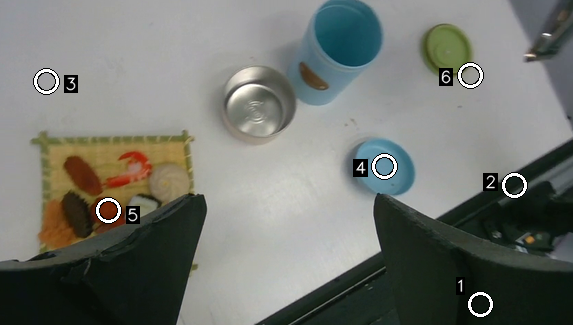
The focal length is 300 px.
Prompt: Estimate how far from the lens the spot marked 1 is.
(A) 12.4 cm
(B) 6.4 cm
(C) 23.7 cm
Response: (B)

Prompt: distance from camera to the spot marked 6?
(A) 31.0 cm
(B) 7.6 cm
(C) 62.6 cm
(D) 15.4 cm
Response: (C)

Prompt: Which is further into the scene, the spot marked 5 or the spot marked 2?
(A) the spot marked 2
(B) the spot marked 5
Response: (A)

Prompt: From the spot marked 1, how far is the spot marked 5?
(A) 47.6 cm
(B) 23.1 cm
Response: (A)

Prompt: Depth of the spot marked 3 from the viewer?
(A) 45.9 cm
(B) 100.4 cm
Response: (A)

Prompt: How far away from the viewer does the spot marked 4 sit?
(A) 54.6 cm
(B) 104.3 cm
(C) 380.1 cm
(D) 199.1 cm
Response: (A)

